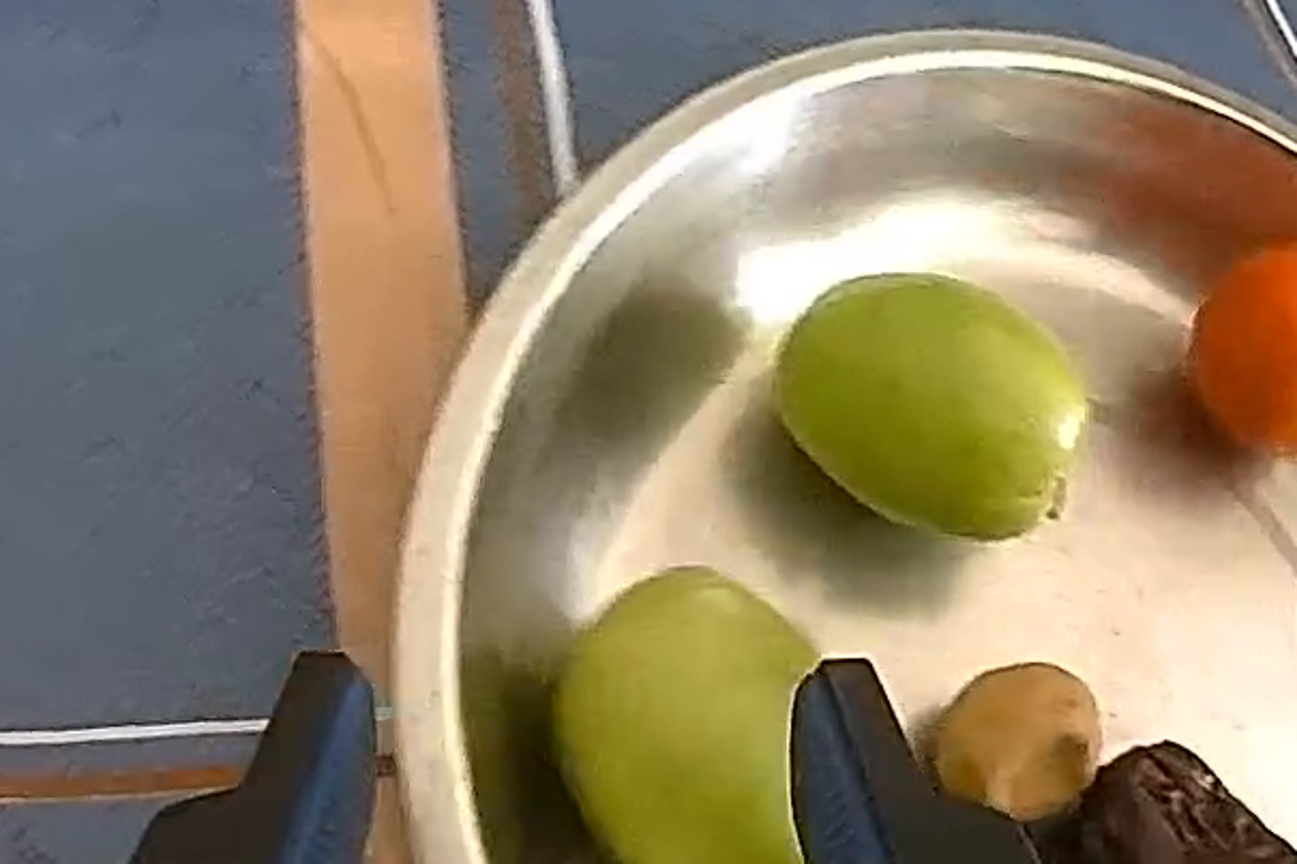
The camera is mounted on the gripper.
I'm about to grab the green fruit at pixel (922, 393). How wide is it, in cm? It's about 4.9 cm across.
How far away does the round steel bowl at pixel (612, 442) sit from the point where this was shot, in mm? Estimated at 203 mm.
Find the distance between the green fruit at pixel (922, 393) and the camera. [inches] That's 7.6 in.
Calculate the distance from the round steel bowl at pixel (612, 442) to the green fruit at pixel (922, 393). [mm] About 48 mm.
